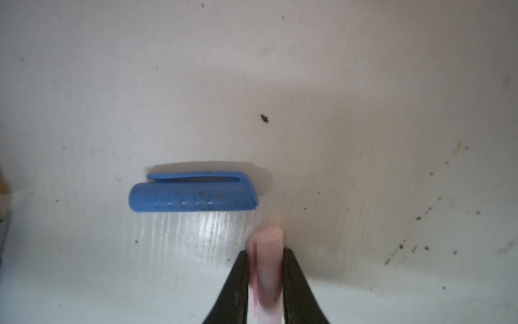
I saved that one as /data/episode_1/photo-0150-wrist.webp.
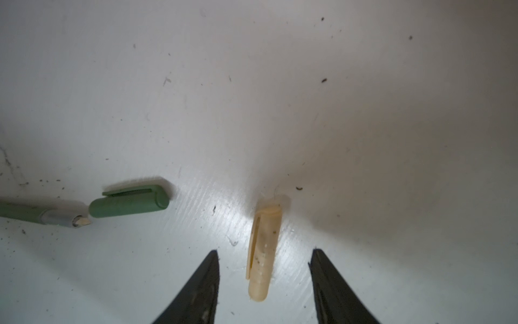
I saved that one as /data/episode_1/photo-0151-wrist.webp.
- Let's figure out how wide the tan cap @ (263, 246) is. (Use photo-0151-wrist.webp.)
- 18 mm
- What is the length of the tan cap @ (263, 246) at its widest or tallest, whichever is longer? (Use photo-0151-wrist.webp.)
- 59 mm
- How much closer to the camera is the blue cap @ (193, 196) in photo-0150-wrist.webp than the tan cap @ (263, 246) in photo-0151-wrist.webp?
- 27 mm
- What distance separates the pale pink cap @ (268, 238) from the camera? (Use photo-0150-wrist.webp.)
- 92 mm
